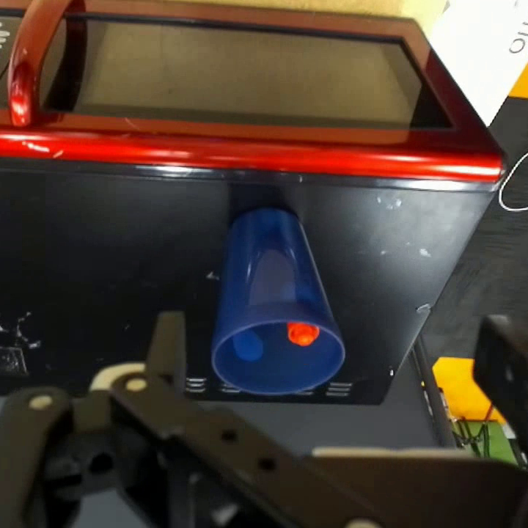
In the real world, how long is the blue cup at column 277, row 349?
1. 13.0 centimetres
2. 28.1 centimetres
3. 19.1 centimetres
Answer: 1
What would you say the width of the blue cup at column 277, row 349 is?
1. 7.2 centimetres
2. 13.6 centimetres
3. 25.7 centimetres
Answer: 1
